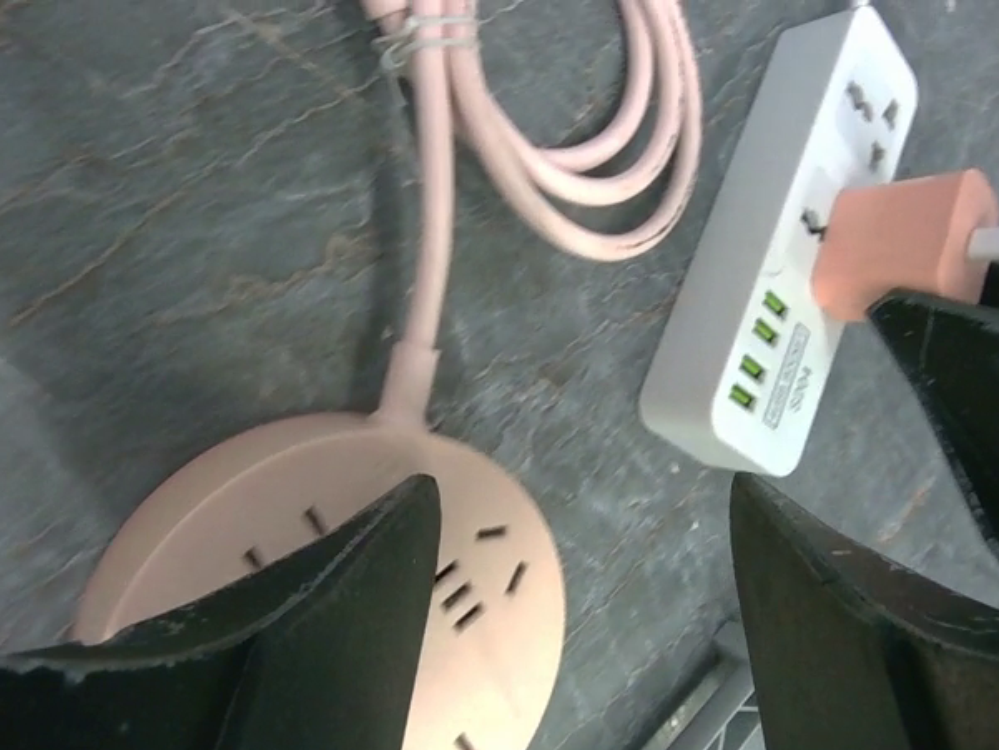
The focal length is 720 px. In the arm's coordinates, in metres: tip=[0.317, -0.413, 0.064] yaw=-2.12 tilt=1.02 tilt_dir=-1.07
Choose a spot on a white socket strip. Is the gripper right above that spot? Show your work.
White socket strip: at (742, 365)
Where the gripper would land: (517, 477)
Offset right in the picture ≈ 0.076 m
Offset up in the picture ≈ 0.025 m
Picture right, in the arm's axes = (cos(yaw), sin(yaw)) = (cos(-2.12), sin(-2.12)) = (-0.522, -0.853)
Picture up, in the arm's axes = (-sin(yaw), cos(yaw)) = (0.853, -0.522)
Move = offset right * picture right + offset up * picture up = 0.076 * (-0.522, -0.853) + 0.025 * (0.853, -0.522) = (-0.018, -0.078) m
Goal = tip + move = (0.317, -0.413) + (-0.018, -0.078) = (0.299, -0.491) m
Distance to move = sqrt((-0.018)^2 + (-0.078)^2) = 0.080 m
Lined up (within 0.02 m)? 0.080 >= 0.02, so no
